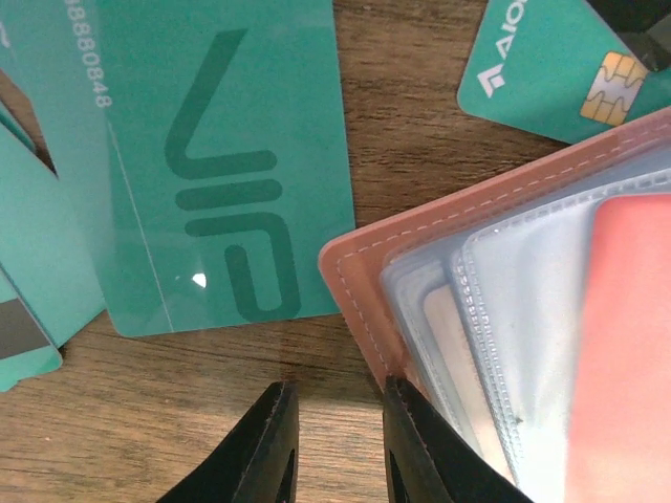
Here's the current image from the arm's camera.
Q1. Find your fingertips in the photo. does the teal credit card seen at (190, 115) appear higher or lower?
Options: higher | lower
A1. higher

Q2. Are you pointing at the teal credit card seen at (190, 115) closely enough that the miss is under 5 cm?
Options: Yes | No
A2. No

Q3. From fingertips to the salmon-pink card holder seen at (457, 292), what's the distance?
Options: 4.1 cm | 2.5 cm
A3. 4.1 cm

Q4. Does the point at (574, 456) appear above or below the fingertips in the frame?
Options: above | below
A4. below

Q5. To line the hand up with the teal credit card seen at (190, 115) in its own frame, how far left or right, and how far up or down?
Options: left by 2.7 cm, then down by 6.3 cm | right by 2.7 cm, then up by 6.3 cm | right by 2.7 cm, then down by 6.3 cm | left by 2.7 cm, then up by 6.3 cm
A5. left by 2.7 cm, then up by 6.3 cm

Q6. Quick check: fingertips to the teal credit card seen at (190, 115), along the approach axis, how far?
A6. 0.6 cm

